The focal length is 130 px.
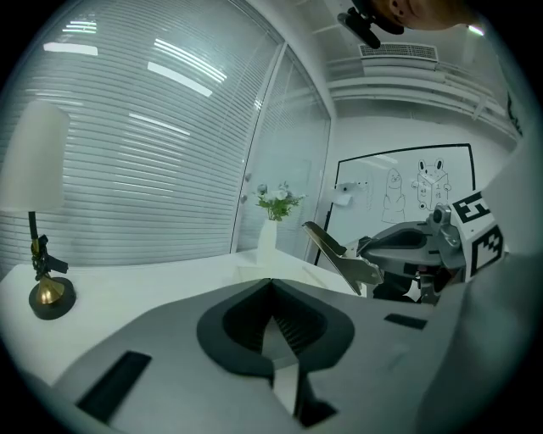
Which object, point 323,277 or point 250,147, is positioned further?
point 250,147

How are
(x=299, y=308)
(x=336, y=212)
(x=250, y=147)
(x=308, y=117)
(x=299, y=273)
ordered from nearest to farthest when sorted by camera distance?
1. (x=299, y=308)
2. (x=299, y=273)
3. (x=250, y=147)
4. (x=308, y=117)
5. (x=336, y=212)

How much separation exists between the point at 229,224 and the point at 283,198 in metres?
0.298

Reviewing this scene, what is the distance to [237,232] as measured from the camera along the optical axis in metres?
0.624

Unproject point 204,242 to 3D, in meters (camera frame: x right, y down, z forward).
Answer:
(-0.283, 0.113, 0.508)

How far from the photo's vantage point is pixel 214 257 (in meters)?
0.533

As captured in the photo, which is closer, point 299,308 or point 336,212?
point 299,308

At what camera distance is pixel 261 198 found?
0.511m

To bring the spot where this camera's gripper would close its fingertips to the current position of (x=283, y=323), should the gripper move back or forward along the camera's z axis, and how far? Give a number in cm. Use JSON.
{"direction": "back", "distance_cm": 2.8}

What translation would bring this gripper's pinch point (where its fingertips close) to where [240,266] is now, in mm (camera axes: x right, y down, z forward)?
(-97, 93, 243)

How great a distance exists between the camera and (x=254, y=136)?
56.7 cm

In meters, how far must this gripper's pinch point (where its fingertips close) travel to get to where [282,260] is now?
0.562

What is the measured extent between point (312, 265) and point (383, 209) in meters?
0.712

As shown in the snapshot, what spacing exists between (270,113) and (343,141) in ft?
4.334

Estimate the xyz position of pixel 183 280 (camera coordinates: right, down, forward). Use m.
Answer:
(-0.271, 0.201, 0.328)

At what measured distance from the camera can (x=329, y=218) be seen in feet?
4.139

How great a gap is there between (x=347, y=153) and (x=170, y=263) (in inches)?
76.26

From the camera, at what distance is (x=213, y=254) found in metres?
0.547

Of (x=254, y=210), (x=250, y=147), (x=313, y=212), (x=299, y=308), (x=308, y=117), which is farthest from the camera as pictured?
(x=313, y=212)

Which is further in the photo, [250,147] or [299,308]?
[250,147]

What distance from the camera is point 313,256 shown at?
57.06 inches

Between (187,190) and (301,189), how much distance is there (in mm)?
862

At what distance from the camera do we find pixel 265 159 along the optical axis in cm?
67.4

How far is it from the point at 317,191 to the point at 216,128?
3.833 ft

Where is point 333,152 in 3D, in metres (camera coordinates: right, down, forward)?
(0.781, -0.816, 1.427)

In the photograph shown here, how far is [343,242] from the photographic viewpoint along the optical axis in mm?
1091

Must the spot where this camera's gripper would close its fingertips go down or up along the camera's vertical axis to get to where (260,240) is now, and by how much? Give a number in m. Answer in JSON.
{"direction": "down", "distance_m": 0.046}
